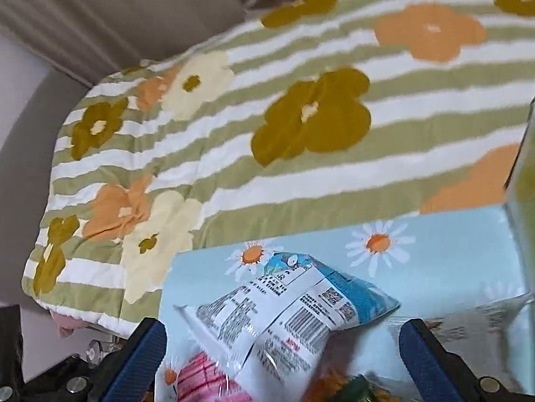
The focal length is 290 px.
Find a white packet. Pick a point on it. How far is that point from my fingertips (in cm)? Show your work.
Where the fingertips would meet: pixel (284, 322), depth: about 12.9 cm
White packet: pixel (268, 331), depth: about 17.0 cm
Ahead = object depth - fingertip depth = 17.0 - 12.9 = 4.1 cm
Right of the fingertips: about -0.9 cm
Down from the fingertips: about 1.7 cm
Total distance = sqrt(ahead^2 + right^2 + down^2) = sqrt(4.1^2 + (-0.9)^2 + 1.7^2) = 4.5 cm
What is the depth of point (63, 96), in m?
0.988
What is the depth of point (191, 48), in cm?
101.9
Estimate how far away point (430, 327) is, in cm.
16.2
